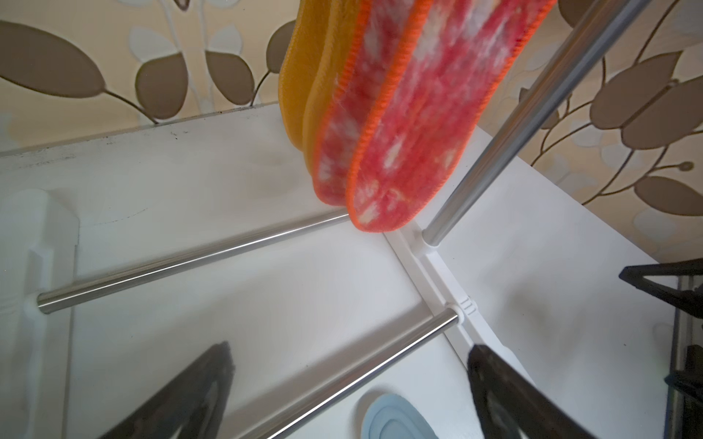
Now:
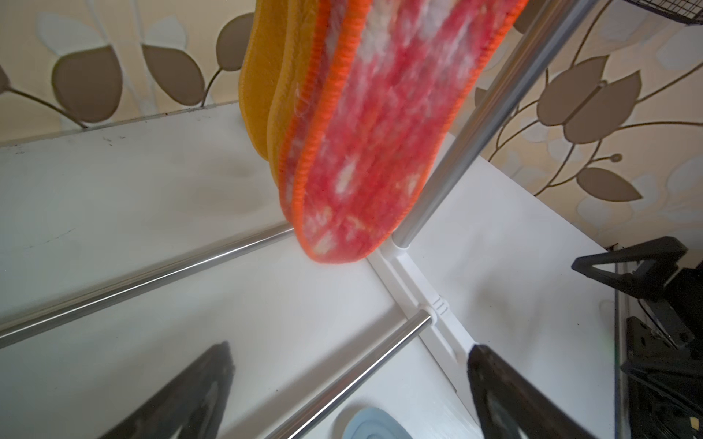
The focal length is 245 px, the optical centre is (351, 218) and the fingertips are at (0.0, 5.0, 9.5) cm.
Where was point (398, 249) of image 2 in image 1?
[427, 247]
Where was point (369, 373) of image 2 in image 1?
[388, 364]
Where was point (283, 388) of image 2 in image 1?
[312, 365]
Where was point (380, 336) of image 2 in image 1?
[405, 330]
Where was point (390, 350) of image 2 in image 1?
[411, 344]
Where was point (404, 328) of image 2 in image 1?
[428, 324]
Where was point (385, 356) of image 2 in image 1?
[405, 349]
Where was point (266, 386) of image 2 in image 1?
[295, 361]
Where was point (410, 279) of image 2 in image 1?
[438, 277]
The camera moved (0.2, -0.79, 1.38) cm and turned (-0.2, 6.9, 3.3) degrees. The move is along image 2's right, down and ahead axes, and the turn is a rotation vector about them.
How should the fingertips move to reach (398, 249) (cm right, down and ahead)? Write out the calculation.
In image 1: (427, 247)
Lens distortion: small
Without the rotation = (427, 247) rotated by (0.2, -6.9, -3.3) degrees = (397, 242)
Parallax in y = 242 - 249 = -7 px, too small to triangulate
Depth by eye ≈ 29.0 cm
Right of the camera ≈ 5.6 cm
Down from the camera ≈ 3.4 cm
Offset = (right, down, depth) - fingertips = (5.6, 3.4, 29.0) - (0.0, 5.0, 9.5) = (5.6, -1.6, 19.5) cm
Between the fingers? no
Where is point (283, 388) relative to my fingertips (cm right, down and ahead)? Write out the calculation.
In image 1: (312, 365)
Lens distortion: small
Without the rotation = (312, 365) rotated by (0.2, -6.9, -3.3) degrees = (290, 370)
Parallax in y = 370 - 388 = -18 px
Pixels from centre = 370 - 218 = 152 px
Depth = (focal length * move down - pixels from centre * move ahead) / parallax = (245 * (-0.79) - 152 * 1.38) / (-18) = (-193.55 - 209.76) / (-18) = -403.31 / (-18) = 22.4 cm
Right of the camera ≈ -6.2 cm
Down from the camera ≈ 14.5 cm
Offset = (right, down, depth) - fingertips = (-6.2, 14.5, 22.4) - (0.0, 5.0, 9.5) = (-6.2, 9.5, 12.9) cm
Between the fingers? no
